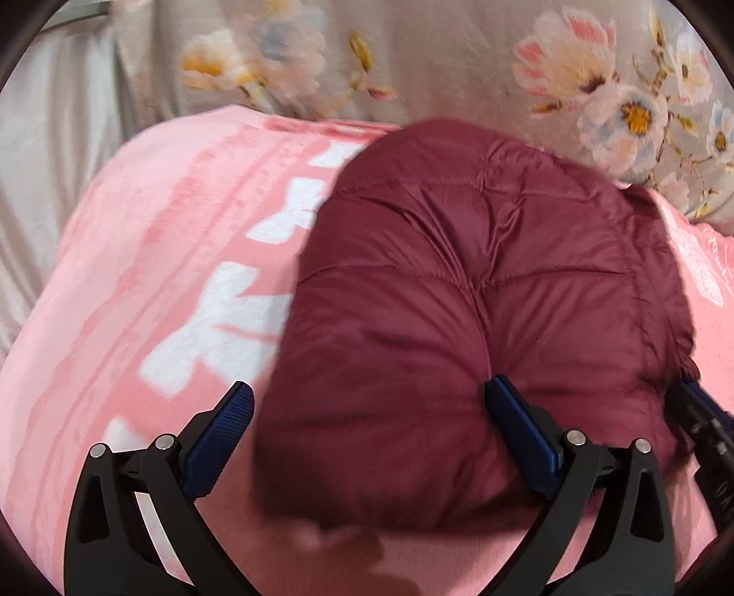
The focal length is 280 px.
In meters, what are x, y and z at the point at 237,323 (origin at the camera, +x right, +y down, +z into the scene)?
(-0.089, 0.018, 0.182)

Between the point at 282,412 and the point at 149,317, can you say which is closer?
the point at 282,412

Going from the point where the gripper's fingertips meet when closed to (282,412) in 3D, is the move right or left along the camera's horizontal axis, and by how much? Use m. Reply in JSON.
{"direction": "left", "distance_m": 0.028}

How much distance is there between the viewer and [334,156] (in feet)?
1.14

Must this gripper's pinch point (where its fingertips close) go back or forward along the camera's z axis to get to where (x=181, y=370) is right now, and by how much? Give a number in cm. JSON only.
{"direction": "forward", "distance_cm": 2.5}

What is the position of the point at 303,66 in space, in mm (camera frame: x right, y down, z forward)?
(-98, -361, 322)

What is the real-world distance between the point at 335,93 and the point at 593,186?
39.2cm

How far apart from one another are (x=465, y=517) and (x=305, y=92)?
0.52 m

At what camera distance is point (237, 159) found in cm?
30.5

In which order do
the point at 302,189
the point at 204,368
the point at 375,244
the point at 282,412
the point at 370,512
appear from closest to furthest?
1. the point at 370,512
2. the point at 282,412
3. the point at 375,244
4. the point at 204,368
5. the point at 302,189

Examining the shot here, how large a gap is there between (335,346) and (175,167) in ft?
1.16

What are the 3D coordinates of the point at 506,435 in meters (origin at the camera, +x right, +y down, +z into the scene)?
(0.050, 0.049, 0.083)

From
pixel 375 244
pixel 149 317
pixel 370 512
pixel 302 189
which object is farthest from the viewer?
pixel 302 189

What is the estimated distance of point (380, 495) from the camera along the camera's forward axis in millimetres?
68

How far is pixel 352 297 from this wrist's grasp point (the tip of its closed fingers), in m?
0.04

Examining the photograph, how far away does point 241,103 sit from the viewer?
1.248 ft

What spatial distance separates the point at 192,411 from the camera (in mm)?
137

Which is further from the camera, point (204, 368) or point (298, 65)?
point (298, 65)

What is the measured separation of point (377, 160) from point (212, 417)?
0.17 m

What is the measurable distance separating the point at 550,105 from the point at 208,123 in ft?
1.78

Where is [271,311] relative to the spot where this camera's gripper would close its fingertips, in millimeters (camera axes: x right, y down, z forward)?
(-67, -25, 61)

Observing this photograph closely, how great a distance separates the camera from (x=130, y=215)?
24.7 cm

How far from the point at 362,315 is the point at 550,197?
13.5 cm

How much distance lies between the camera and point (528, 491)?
61 mm

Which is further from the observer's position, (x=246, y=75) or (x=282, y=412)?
(x=246, y=75)

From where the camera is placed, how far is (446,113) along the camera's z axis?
361 mm

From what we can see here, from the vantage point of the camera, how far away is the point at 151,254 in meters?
0.23
